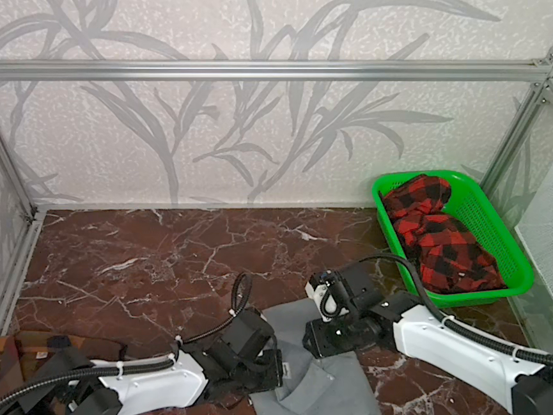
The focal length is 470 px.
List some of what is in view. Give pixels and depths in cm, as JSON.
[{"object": "red black plaid shirt", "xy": [445, 256], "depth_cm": 106.2}, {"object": "green plastic basket", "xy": [470, 204], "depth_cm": 117.7}]
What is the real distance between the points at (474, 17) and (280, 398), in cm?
81.9
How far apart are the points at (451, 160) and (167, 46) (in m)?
0.751
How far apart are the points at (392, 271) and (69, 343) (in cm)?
73.7
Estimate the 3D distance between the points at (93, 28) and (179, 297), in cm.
58.4
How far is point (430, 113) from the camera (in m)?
1.088
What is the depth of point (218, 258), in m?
1.143
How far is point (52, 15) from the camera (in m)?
0.902
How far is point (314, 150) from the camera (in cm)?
116.8
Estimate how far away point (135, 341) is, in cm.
99.6
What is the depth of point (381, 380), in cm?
94.5
